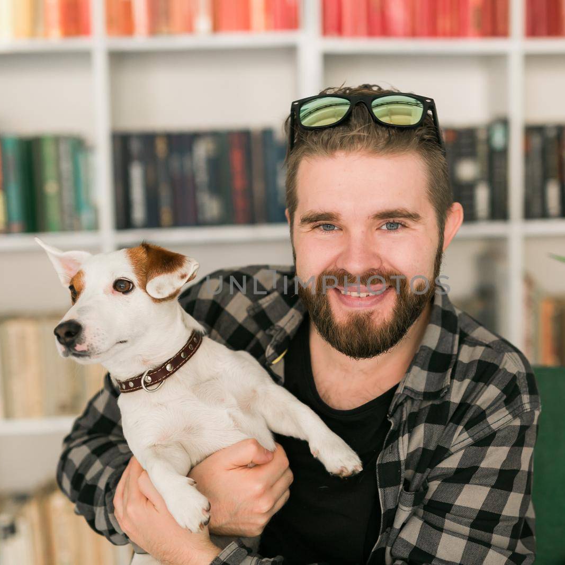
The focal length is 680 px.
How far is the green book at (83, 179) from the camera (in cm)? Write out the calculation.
Opposite edges: (79, 138), (88, 230)
True size ≈ 28.2 cm
Apparent size = √((88 - 79)² + (230 - 138)²) = 92 px
Distance = focal length × true size / apparent size = 680 × 28.2 / 92 = 208.4 cm
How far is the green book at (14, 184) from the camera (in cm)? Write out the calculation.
Opposite edges: (12, 136), (15, 233)
True size ≈ 28.8 cm
Apparent size = √((15 - 12)² + (233 - 136)²) = 97 px
Distance = focal length × true size / apparent size = 680 × 28.8 / 97 = 201.9 cm
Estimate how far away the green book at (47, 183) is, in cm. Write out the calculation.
Opposite edges: (45, 135), (50, 231)
True size ≈ 29.2 cm
Apparent size = √((50 - 45)² + (231 - 135)²) = 96 px
Distance = focal length × true size / apparent size = 680 × 29.2 / 96 = 206.8 cm
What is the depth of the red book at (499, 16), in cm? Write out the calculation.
Opposite edges: (499, 0), (500, 36)
True size ≈ 11.4 cm
Apparent size = √((500 - 499)² + (36 - 0)²) = 36 px
Distance = focal length × true size / apparent size = 680 × 11.4 / 36 = 215.3 cm
